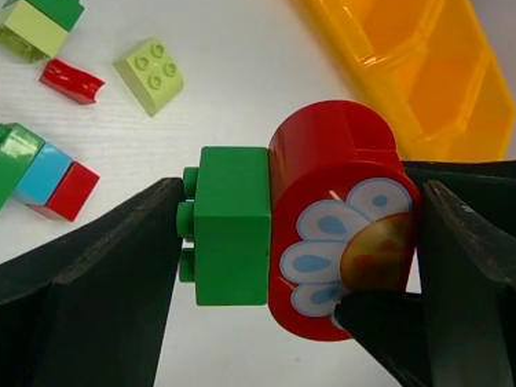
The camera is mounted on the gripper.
### Scanning the image column by column from right to left, which do you reach first, the small green plastic brick at 59,4 or the pale yellow-green square plastic brick at 147,70?
the pale yellow-green square plastic brick

### Sweeping across the image from its right edge, which of the pale yellow-green square plastic brick at 147,70 or the small green plastic brick at 59,4 would the gripper draw level with first?
the pale yellow-green square plastic brick

### Scanning this photo from bottom to top, which of the small green plastic brick at 59,4 or the pale yellow-green square plastic brick at 147,70 do you reach last?
the small green plastic brick

